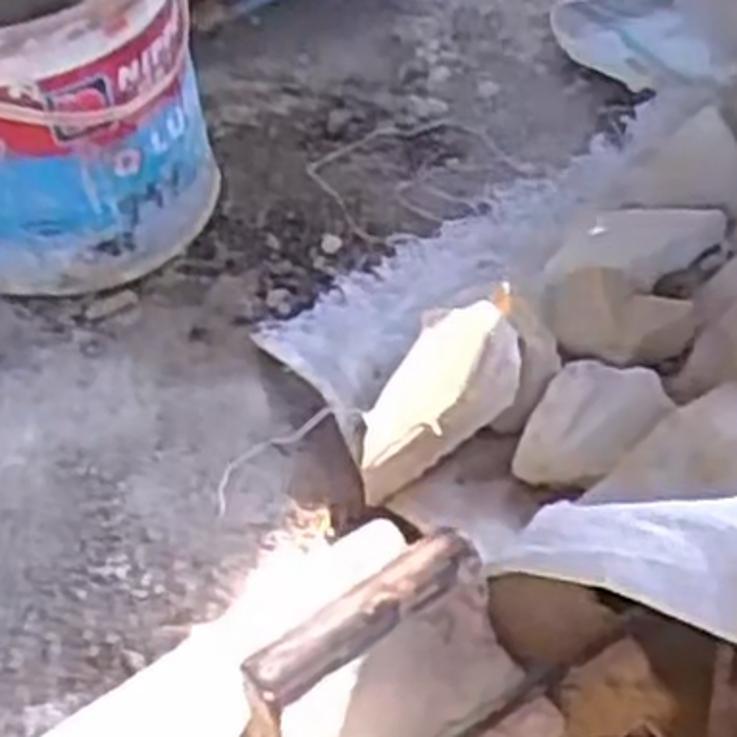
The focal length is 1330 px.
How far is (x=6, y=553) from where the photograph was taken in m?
0.700

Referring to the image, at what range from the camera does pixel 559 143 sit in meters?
0.876

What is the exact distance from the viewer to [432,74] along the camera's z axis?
3.108ft

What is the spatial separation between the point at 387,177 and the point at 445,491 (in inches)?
10.06

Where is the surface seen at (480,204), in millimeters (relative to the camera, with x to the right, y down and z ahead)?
(70, -102, 824)

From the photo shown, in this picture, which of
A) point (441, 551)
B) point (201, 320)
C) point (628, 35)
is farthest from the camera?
point (628, 35)

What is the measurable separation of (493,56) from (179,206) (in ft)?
0.914

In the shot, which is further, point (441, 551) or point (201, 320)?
point (201, 320)

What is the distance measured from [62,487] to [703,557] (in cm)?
35.3

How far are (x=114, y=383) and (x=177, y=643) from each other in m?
0.183

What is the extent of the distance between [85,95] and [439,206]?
8.99 inches

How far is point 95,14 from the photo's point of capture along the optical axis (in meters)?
0.679

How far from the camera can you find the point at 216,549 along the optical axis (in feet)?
2.255

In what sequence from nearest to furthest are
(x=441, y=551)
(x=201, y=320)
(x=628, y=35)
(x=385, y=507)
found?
(x=441, y=551), (x=385, y=507), (x=201, y=320), (x=628, y=35)

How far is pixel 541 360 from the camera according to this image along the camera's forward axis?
69.0cm

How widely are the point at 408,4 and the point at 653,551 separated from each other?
0.576 metres

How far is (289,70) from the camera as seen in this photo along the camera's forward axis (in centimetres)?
96.4

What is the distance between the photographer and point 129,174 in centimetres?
76.5

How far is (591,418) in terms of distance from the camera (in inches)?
26.47

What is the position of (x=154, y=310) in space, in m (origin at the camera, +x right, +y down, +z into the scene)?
(-0.123, -0.034, 0.798)

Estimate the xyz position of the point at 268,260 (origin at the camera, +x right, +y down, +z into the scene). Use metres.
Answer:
(-0.060, -0.066, 0.820)

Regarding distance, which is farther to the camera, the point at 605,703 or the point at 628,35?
the point at 628,35

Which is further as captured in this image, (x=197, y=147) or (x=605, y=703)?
(x=197, y=147)
